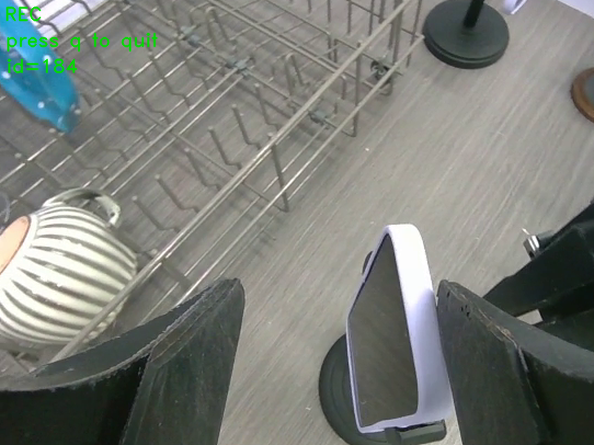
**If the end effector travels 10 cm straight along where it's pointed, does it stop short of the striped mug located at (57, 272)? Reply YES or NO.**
NO.

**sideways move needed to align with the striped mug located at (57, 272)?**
18.7 cm left.

